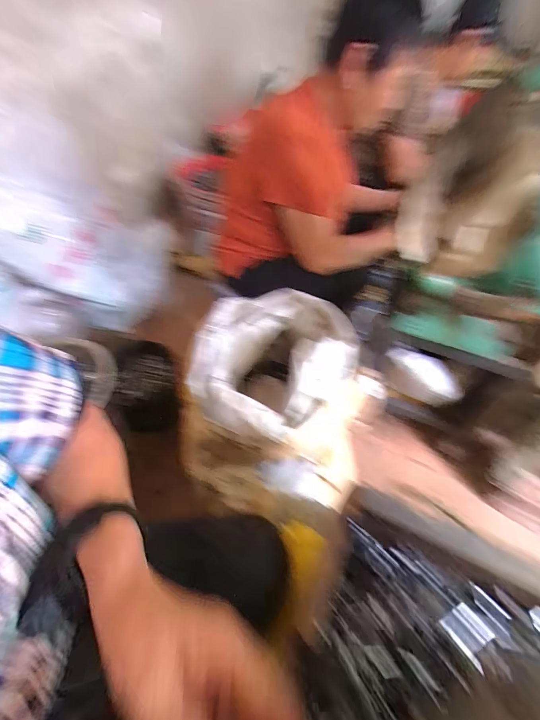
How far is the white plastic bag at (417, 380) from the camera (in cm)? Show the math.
Endpoints: (383, 365), (462, 393)
Physical size ~ 23.2 cm
Size in pixels = sqrt((462 - 383)**2 + (393 - 365)**2) = 84 px
Focal length ~ 310 px
Depth = focal length * physical size / size in pixels = 310 * 23.2 / 84 = 85.6 cm
